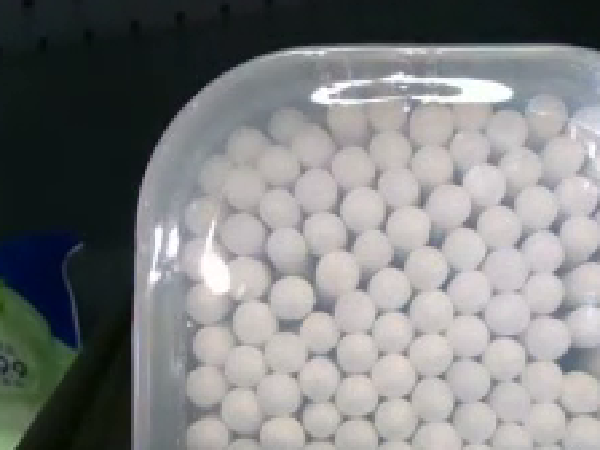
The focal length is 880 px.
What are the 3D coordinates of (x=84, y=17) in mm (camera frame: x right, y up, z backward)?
(-110, 106, -485)

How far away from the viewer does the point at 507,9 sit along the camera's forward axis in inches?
19.66

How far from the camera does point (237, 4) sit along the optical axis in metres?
0.497

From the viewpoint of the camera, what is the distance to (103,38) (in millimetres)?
494

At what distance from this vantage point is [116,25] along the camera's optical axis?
49.1 centimetres

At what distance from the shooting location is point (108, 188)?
0.422 metres

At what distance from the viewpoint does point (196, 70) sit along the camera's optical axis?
1.562ft

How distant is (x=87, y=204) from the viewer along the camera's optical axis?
0.416 meters

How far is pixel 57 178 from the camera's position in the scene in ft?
1.404

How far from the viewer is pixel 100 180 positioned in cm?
42.5
